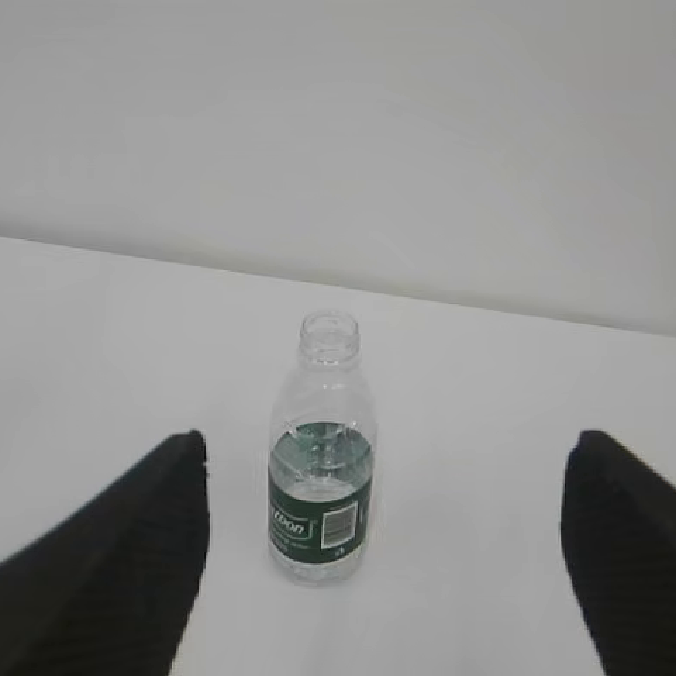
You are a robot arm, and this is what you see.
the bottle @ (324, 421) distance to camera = 35.6cm
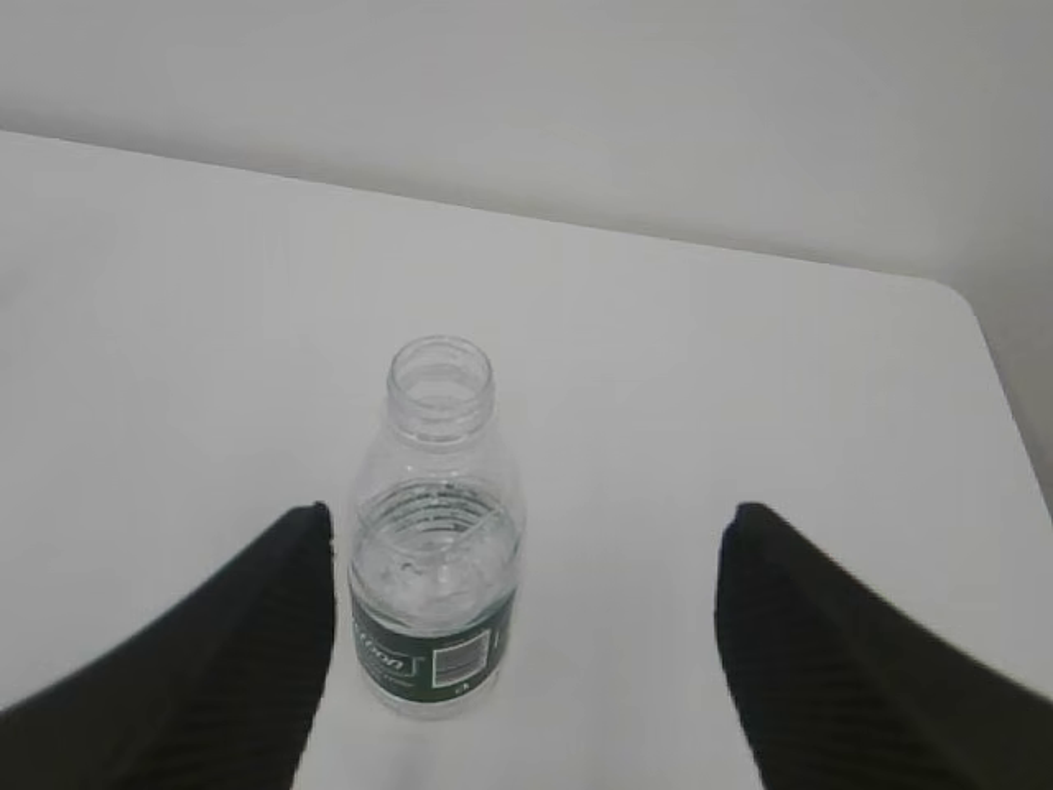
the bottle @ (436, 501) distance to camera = 25.0cm
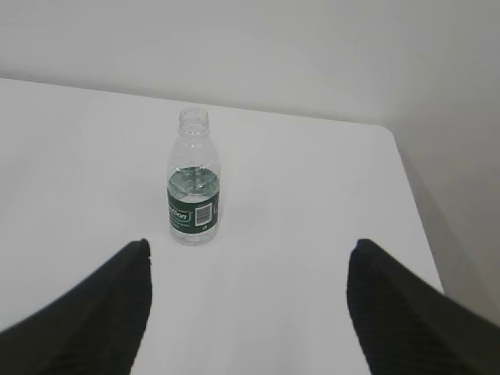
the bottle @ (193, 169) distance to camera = 40.6cm
